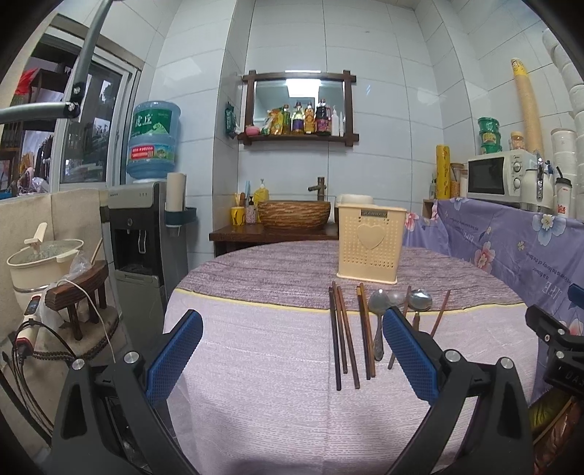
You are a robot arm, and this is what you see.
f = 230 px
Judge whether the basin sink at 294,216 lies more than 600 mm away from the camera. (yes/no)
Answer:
yes
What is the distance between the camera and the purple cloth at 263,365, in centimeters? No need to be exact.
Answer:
Roughly 21 cm.
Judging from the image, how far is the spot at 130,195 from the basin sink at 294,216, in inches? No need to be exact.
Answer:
About 30 in, straight-line.
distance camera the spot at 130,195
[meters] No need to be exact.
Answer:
Depth: 0.78 m.
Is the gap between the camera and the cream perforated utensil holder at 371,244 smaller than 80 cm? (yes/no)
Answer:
yes
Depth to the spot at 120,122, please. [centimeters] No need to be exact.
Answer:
Around 80 cm.
